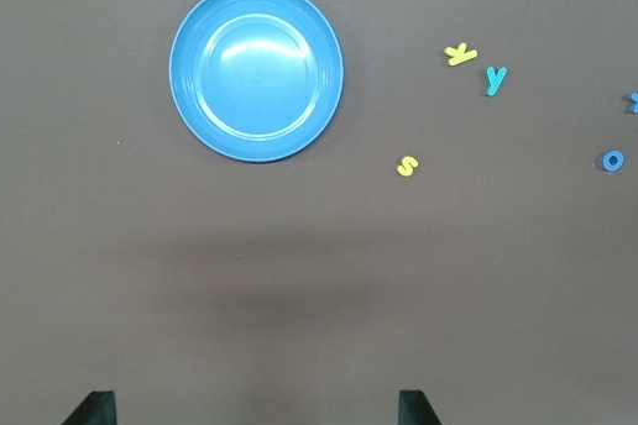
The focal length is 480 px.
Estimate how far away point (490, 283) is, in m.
0.624
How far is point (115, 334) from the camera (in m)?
0.642
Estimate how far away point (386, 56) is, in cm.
55.9
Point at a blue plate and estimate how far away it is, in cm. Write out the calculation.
Pixel: (256, 61)
Opposite edges: (170, 71), (343, 71)
Size in the image = 343 - 170 = 173 px
Actual size ≈ 19.7 cm
Depth = focal length · actual size / size in the image = 480 · 19.7 / 173 = 54.7 cm
